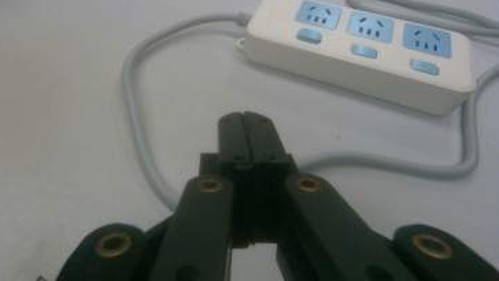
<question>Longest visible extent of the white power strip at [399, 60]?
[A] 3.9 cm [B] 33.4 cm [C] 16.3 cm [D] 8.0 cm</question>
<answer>[C]</answer>
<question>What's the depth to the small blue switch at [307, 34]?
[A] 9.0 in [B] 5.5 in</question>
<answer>[A]</answer>
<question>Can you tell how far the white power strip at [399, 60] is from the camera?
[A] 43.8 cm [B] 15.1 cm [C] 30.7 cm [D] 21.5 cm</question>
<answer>[D]</answer>
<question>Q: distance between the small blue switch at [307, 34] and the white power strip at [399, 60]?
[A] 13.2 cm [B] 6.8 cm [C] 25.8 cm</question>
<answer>[B]</answer>
